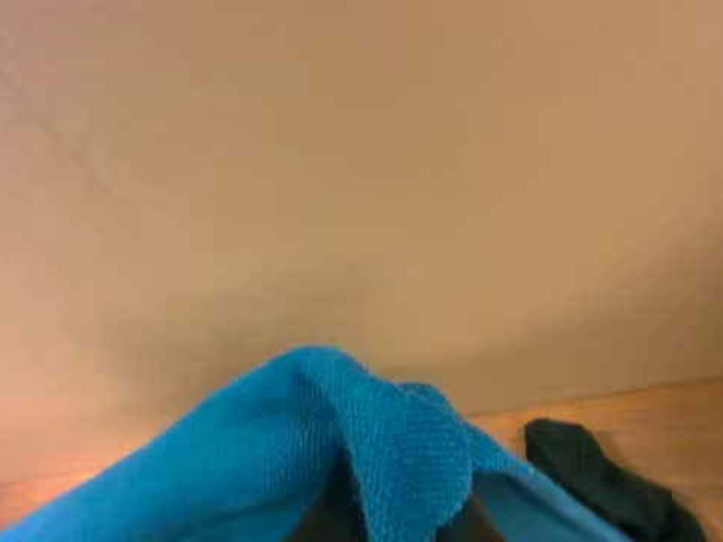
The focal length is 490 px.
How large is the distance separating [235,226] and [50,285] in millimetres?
216

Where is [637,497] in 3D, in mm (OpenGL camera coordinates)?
(272, -223, -456)

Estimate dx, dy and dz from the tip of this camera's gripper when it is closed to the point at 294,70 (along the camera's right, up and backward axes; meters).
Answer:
(-0.051, 0.165, -0.226)

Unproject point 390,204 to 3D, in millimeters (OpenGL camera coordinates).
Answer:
(25, 54, -391)

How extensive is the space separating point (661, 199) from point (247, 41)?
0.33 metres

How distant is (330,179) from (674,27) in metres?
0.25

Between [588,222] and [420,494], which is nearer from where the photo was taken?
[420,494]

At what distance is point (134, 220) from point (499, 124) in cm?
30.7

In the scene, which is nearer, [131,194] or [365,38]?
[365,38]

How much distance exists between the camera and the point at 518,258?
42.3 centimetres

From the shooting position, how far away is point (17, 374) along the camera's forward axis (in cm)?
62.3

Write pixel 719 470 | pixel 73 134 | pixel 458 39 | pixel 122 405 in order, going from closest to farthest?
pixel 458 39, pixel 73 134, pixel 719 470, pixel 122 405

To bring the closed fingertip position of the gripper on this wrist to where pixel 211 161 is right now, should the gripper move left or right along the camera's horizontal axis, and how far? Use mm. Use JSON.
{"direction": "left", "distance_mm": 120}

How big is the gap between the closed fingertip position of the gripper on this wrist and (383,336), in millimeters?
426

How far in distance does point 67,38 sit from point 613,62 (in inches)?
13.68

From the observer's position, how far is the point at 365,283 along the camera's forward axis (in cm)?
46.2

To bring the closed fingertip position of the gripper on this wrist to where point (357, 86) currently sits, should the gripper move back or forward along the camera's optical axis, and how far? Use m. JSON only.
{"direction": "forward", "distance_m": 0.230}

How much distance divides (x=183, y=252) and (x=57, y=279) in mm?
139

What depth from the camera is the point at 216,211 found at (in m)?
0.41

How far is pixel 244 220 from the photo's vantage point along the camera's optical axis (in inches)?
16.38

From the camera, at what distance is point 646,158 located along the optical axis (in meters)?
0.34

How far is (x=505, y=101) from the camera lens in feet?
1.06

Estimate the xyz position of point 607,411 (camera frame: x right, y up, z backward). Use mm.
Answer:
(298, -170, -565)

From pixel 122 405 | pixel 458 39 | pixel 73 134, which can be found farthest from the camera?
pixel 122 405

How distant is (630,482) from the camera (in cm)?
47.5

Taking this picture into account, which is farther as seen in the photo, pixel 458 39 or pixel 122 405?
pixel 122 405

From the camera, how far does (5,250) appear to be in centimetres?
46.7
